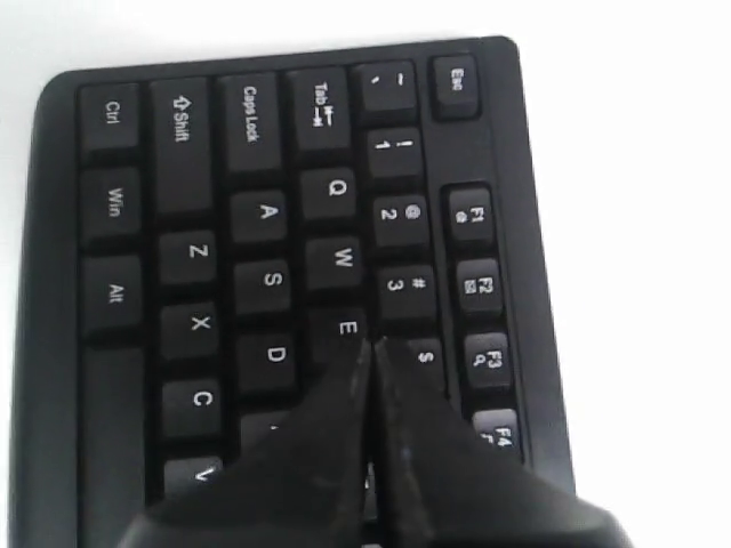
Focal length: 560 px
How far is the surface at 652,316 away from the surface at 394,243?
7.8 centimetres
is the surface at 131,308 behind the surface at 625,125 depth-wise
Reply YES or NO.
NO
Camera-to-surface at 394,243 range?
14.9 centimetres
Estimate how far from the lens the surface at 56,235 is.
15.2 centimetres
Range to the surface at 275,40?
17.1 centimetres
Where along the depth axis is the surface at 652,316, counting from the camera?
16.1 centimetres
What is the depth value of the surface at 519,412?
14.4 centimetres
